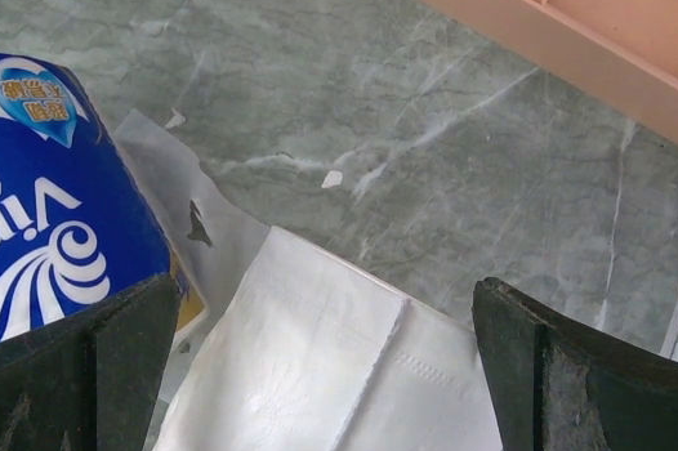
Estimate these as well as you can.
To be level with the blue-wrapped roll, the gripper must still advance one centimetre.
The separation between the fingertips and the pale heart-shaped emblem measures ten centimetres.
